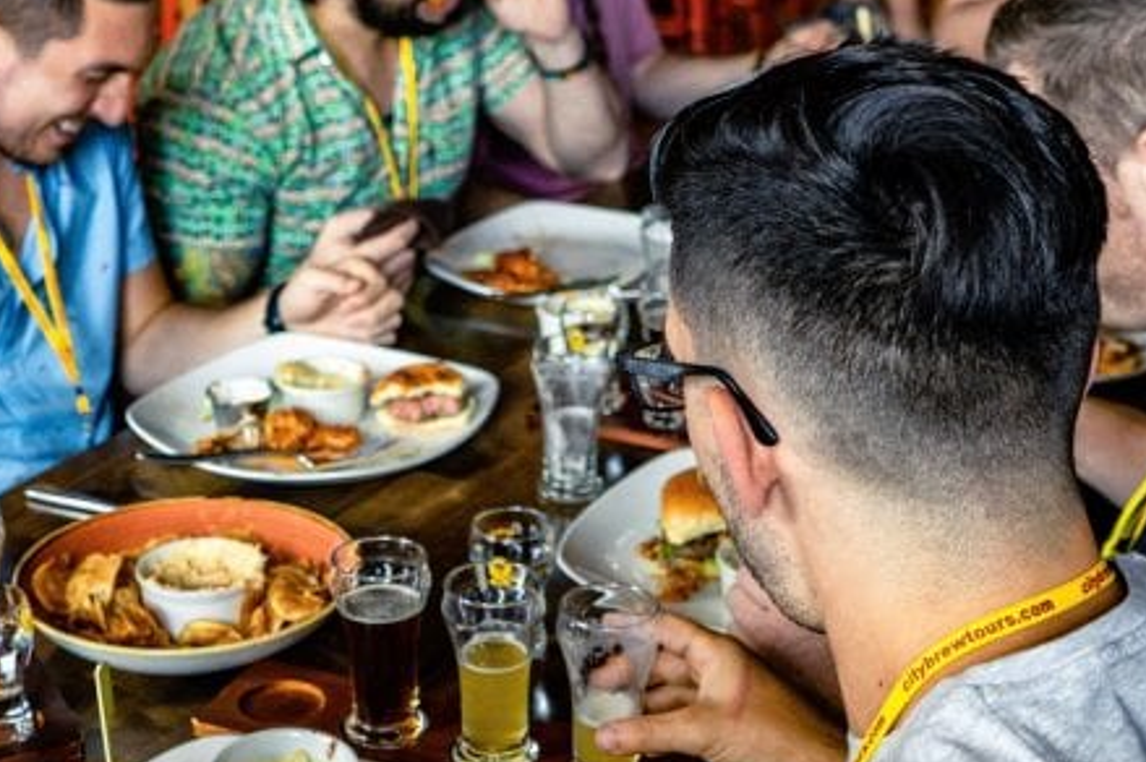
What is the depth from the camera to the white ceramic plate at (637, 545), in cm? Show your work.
Opposite edges: (684, 449), (684, 615)
Physical size across the line of sight ≈ 17.5 cm
Size in pixels = 615 - 449 = 166 px
Focal length ≈ 2130 px
Depth = focal length × physical size / size in pixels = 2130 × 17.5 / 166 = 224.5 cm
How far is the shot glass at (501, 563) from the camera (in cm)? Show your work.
Opposite edges: (485, 509), (540, 637)
Physical size across the line of sight ≈ 13.6 cm
Size in pixels = √((540 - 485)² + (637 - 509)²) = 139 px
Depth = focal length × physical size / size in pixels = 2130 × 13.6 / 139 = 208.4 cm
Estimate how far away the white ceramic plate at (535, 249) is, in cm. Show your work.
Opposite edges: (427, 252), (644, 252)
Physical size across the line of sight ≈ 32.8 cm
Size in pixels = 644 - 427 = 217 px
Depth = focal length × physical size / size in pixels = 2130 × 32.8 / 217 = 322.0 cm
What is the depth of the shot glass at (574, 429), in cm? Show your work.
Opposite edges: (569, 352), (578, 507)
Physical size across the line of sight ≈ 17.3 cm
Size in pixels = √((578 - 569)² + (507 - 352)²) = 155 px
Depth = focal length × physical size / size in pixels = 2130 × 17.3 / 155 = 237.7 cm
